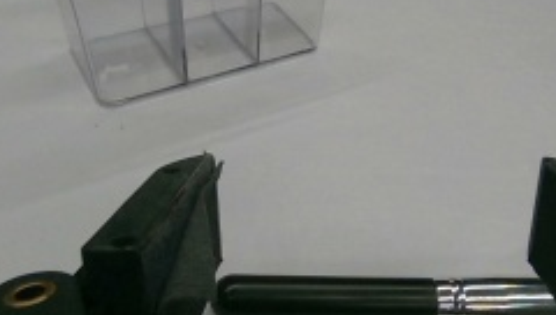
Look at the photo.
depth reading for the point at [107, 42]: 23.1 centimeters
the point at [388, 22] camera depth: 33.0 centimeters
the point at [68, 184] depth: 21.9 centimeters
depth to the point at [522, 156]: 25.0 centimeters
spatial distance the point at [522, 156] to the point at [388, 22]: 13.2 centimeters
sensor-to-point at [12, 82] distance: 26.2 centimeters
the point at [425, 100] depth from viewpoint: 27.6 centimeters
